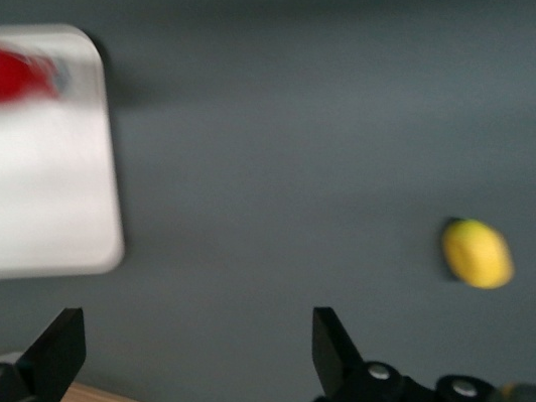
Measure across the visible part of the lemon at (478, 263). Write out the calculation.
Actual size: about 7.7 cm
Opposite edges: (478, 221), (478, 287)
Apparent size = 287 - 221 = 66 px
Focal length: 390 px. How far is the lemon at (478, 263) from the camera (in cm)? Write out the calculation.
Depth = focal length * actual size / apparent size = 390 * 7.7 / 66 = 45.5 cm
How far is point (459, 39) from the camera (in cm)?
41.3
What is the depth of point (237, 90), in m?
0.417
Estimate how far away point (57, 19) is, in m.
0.393
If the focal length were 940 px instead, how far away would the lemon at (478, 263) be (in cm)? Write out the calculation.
Depth = focal length * actual size / apparent size = 940 * 7.7 / 66 = 109.7 cm
